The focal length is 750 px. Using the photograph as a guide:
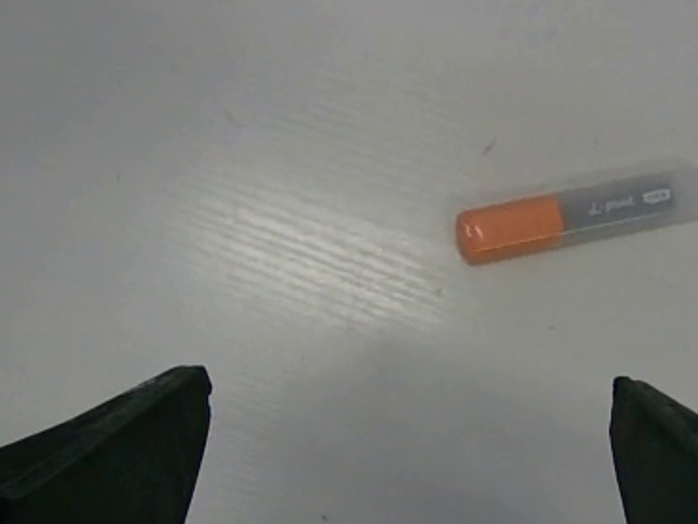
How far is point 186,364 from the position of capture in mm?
334

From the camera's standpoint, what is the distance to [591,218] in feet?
1.05

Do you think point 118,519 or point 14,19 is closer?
point 118,519

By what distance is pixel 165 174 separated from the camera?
34.3 centimetres

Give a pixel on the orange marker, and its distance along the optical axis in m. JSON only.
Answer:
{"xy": [583, 212], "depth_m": 0.321}

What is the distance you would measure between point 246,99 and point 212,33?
0.03m

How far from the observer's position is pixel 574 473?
0.32m

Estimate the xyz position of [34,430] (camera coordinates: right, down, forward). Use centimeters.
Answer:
(-13.5, 7.3, 33.4)

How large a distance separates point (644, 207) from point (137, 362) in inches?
9.22

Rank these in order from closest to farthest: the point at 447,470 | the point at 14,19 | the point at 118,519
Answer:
the point at 118,519 → the point at 447,470 → the point at 14,19

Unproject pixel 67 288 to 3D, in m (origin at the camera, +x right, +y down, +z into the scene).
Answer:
(-0.122, 0.012, 0.339)

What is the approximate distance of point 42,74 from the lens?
13.78 inches

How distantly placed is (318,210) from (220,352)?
7.6cm

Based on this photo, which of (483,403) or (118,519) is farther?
(483,403)

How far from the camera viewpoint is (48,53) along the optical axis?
351 millimetres

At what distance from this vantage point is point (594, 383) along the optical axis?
325 mm

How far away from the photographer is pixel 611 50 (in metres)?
0.34

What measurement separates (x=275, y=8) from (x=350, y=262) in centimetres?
12.0
